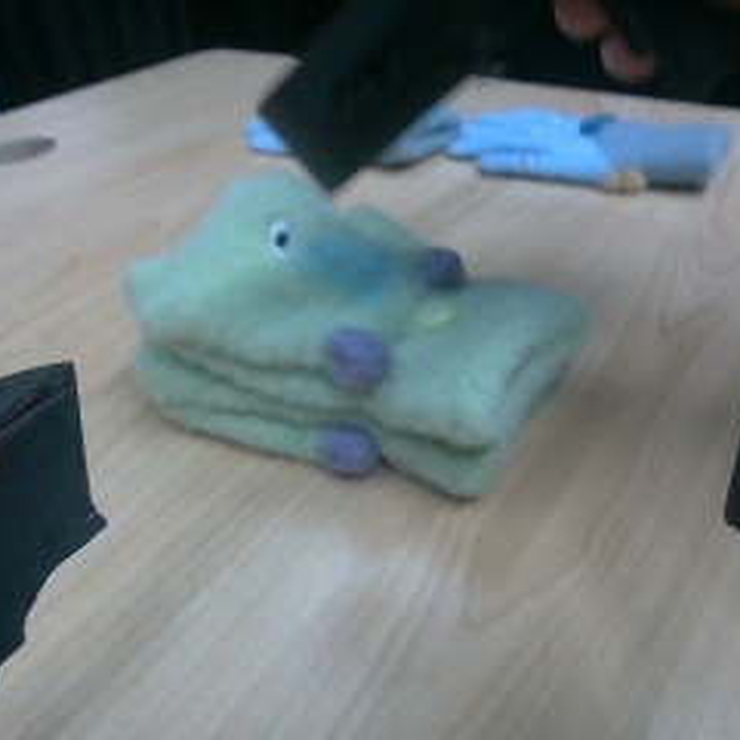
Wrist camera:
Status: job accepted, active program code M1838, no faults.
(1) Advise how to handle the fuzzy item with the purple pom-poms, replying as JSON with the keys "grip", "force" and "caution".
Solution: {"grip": "pinch the folded fabric across the stack", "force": "gentle", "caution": "avoid pulling on the pom-poms or the eye, and keep the layers together"}
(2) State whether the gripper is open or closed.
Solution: The gripper is open.
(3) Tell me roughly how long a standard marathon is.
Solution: A standard marathon is about 42.2 kilometres long.
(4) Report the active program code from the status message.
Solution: M1838
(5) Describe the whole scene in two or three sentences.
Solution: A stack of soft, fuzzy green knitwear with purple pom-poms and a cartoon-like eye sits on a light wooden table. Behind it lie blue and grey knitted items that look like gloves. A dark object crosses the top of the view, and a person's fingertips show near the top right.
(6) Depth to the green mittens at (x=356, y=331), please. I need it in mm.
Solution: About 160 mm
